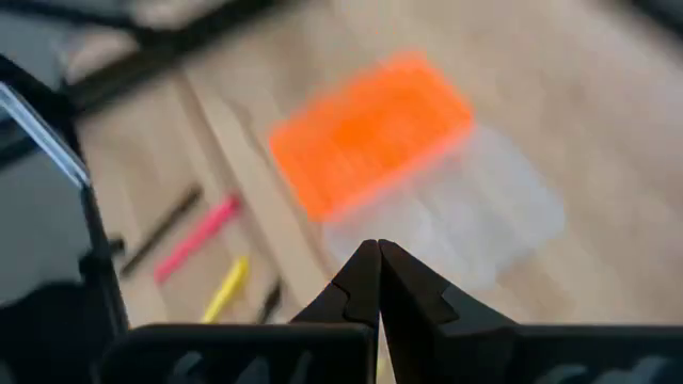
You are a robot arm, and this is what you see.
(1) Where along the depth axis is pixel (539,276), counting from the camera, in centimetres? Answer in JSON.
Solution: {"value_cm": 33.8}
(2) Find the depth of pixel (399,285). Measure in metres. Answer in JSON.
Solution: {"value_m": 0.078}
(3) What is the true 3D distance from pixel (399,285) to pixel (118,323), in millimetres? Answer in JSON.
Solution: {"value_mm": 424}
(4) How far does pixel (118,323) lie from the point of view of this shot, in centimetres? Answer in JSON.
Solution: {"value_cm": 38.5}
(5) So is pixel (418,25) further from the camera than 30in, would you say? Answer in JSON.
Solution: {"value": false}
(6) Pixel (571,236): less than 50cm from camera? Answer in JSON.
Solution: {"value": true}
